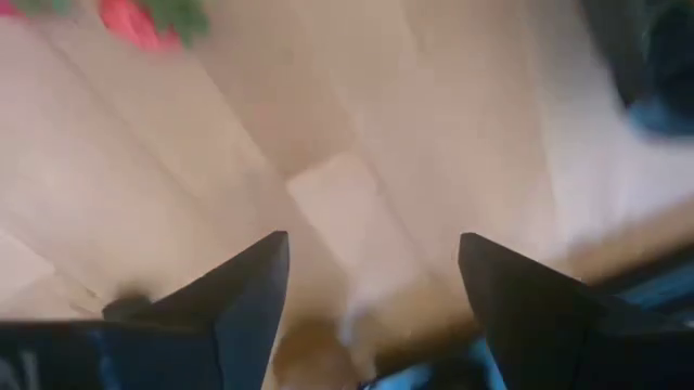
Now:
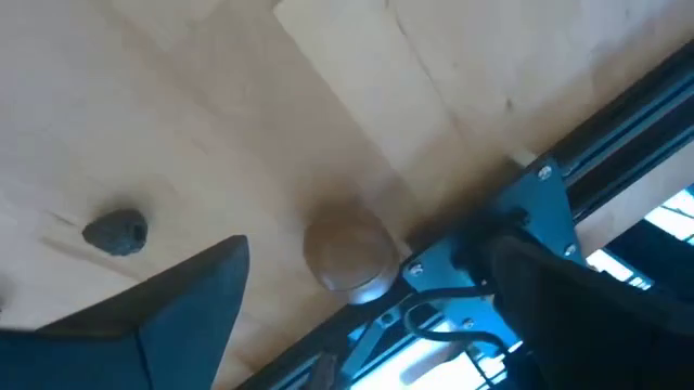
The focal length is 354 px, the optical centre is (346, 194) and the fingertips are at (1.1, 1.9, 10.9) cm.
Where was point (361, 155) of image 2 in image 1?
[340, 286]
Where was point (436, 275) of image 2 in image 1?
out of view
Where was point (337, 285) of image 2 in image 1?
out of view
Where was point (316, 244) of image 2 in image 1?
[285, 359]
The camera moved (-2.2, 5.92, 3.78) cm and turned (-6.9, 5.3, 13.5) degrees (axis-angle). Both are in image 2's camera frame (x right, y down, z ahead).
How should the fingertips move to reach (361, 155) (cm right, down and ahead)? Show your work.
Match in image 1: (340, 286)
Lens distortion: small
With the camera's turn undone = (340, 286) rotated by (6.9, -5.3, -13.5) degrees = (324, 245)
Shift in y = 245 - 155 = 90 px
Pixels from centre = 245 - 194 = 51 px
Depth = (focal length * move down - pixels from centre * move ahead) / shift = (354 * 5.92 - 51 * 3.78) / 90 = (2095.68 - 192.78) / 90 = 1902.9 / 90 = 21.1 cm
Right of the camera = (x - centre x) * depth / focal length = (361 - 346) * 21.1 / 354 = 0.9 cm
Down from the camera = (y - centre y) * depth / focal length = (155 - 194) * 21.1 / 354 = -2.3 cm
Offset = (right, down, depth) - fingertips = (0.9, -2.3, 21.1) - (1.1, 1.9, 10.9) = (-0.2, -4.2, 10.2) cm
If I closed now, would that point be between the fingertips? no
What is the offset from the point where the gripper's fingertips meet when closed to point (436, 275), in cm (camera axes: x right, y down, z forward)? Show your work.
Match in image 1: out of view, so can't triangulate
Depth ~ 23.7 cm
Right of the camera = (x - centre x) * depth / focal length = (436 - 346) * 23.7 / 354 = 6.0 cm
Down from the camera = (y - centre y) * depth / focal length = (275 - 194) * 23.7 / 354 = 5.4 cm
Offset = (right, down, depth) - fingertips = (6.0, 5.4, 23.7) - (1.1, 1.9, 10.9) = (4.9, 3.5, 12.8) cm
If I closed now, would that point be between the fingertips? no
